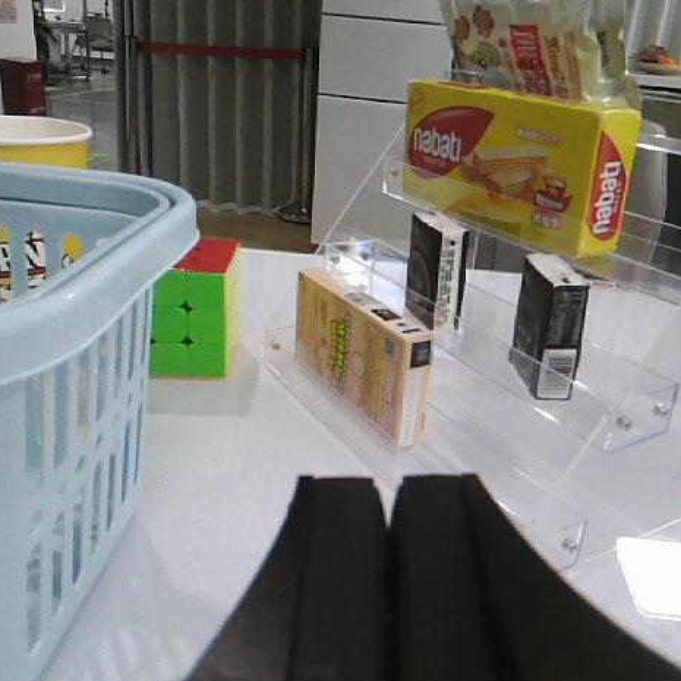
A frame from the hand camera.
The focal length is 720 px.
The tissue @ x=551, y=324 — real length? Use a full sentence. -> Lengthwise, the tissue @ x=551, y=324 comes in at around 8.2 centimetres.
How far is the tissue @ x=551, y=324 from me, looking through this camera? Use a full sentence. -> Relative to the camera, the tissue @ x=551, y=324 sits at a depth of 40.5 centimetres.
